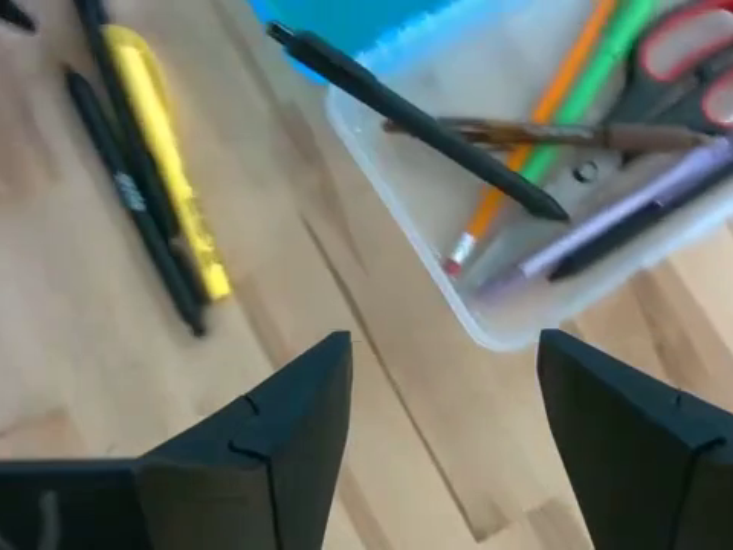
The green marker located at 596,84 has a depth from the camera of 8.7 in.
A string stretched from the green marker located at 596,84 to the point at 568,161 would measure 1.5 in.
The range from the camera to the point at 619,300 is 8.7 in.
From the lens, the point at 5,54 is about 9.8 in away.
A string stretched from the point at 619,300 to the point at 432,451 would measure 4.3 in.
